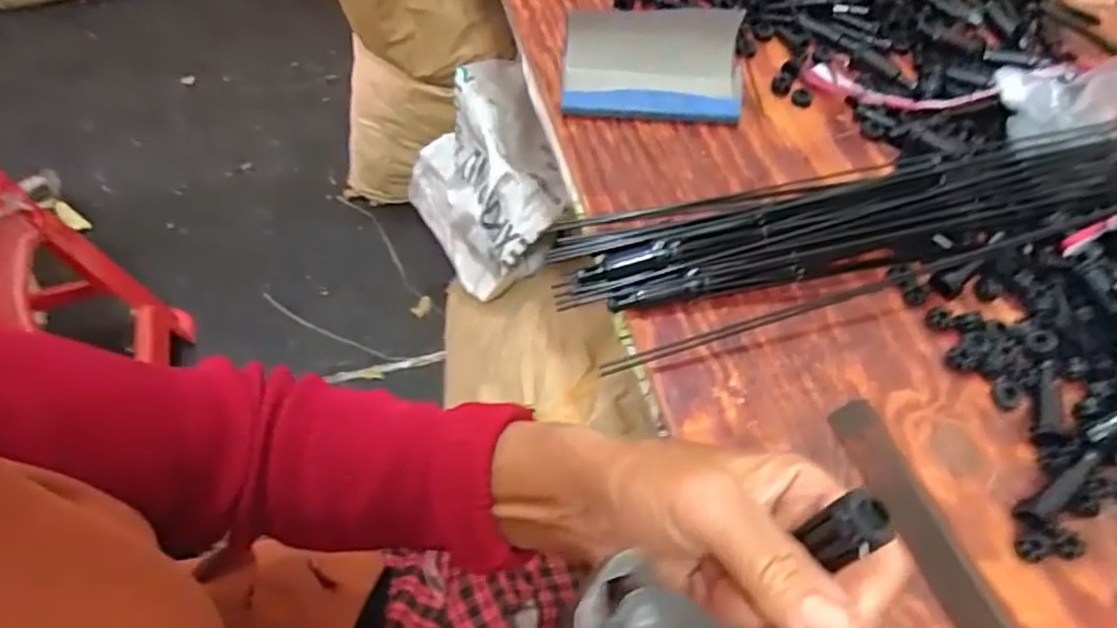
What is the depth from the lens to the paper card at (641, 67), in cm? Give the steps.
Edges: (560, 72), (741, 74)
Real size across the line of sight ≈ 16.2 cm
Apparent size = √((741 - 560)² + (74 - 72)²) = 181 px
Focal length ≈ 710 px
Distance = focal length · real size / apparent size = 710 · 16.2 / 181 = 63.5 cm
